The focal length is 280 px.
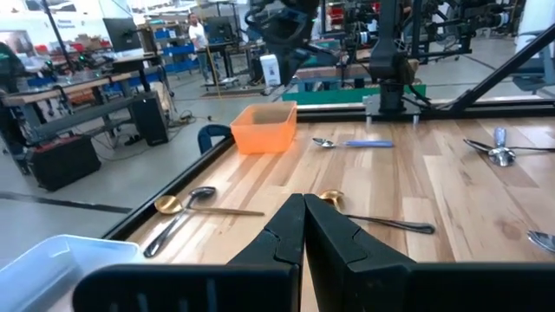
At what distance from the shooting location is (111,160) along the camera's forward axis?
10.684 feet

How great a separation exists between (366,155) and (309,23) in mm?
260

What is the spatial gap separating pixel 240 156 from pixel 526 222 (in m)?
0.48

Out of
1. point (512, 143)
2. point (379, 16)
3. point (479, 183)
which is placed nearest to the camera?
point (479, 183)

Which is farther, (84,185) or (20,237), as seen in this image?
(84,185)

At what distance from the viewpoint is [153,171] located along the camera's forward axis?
112.29 inches

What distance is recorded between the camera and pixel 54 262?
28.8 cm

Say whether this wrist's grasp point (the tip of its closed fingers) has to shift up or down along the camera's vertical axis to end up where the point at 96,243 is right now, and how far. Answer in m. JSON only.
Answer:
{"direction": "down", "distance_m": 0.063}

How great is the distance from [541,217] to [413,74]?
420 millimetres

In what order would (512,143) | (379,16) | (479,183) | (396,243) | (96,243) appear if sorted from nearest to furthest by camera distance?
(96,243), (396,243), (479,183), (512,143), (379,16)

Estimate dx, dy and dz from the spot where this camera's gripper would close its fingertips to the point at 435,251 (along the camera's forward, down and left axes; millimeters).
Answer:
(192, 82, -159)

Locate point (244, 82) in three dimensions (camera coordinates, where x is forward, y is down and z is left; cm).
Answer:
(538.0, -144.8, 67.5)

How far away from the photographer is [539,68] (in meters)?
2.37

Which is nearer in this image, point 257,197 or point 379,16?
point 257,197

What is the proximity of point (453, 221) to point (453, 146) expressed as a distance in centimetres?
24.2

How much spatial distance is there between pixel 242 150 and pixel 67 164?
2991 mm

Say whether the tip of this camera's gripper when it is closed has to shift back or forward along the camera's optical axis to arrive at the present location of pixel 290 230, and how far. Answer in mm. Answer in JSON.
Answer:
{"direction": "back", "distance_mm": 37}

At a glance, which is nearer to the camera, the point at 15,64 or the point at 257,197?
the point at 257,197

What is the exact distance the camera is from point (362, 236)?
0.07m

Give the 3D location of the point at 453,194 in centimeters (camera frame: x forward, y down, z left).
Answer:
(38.9, 5.1, -24.3)

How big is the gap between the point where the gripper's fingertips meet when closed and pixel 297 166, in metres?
0.42

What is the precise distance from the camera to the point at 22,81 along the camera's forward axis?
2954 millimetres

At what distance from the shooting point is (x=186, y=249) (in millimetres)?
357

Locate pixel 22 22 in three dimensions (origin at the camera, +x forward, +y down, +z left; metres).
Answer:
(3.486, -1.705, 3.206)

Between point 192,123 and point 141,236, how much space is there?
4.12 m

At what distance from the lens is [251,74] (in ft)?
17.35

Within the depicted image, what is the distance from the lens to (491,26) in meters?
1.35
